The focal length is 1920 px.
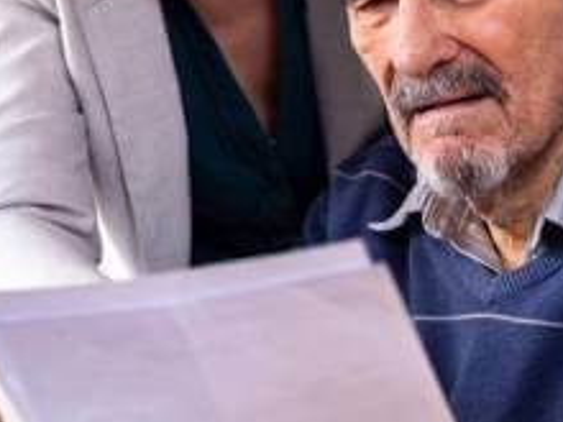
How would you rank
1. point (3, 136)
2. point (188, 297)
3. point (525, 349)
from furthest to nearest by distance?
point (3, 136) > point (525, 349) > point (188, 297)

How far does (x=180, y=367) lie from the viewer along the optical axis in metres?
0.88

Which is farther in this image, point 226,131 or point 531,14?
point 226,131

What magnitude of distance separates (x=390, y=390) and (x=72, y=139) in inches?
38.0

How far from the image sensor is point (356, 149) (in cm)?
179

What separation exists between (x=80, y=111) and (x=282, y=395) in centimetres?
97

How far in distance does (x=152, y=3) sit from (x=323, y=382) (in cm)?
96

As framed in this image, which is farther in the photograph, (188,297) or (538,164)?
(538,164)

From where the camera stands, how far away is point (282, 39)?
182 centimetres

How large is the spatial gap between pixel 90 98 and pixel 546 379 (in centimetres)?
59

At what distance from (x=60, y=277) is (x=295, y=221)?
1.10ft

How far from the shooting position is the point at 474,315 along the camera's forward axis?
1429 mm

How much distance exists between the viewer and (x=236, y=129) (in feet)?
6.03

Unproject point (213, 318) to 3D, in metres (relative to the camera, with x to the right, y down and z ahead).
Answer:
(-0.03, 0.05, 0.86)

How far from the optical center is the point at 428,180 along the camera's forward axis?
1421 mm

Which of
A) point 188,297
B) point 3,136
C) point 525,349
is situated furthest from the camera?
point 3,136

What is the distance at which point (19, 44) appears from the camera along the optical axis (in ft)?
5.83

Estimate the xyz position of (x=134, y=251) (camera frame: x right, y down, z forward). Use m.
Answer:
(-0.14, 0.04, 1.83)

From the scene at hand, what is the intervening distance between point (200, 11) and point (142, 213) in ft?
0.69

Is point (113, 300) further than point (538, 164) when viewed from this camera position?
No

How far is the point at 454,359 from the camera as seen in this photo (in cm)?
144

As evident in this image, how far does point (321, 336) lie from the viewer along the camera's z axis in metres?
0.85

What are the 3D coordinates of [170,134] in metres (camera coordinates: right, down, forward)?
(-0.10, -0.07, 1.80)
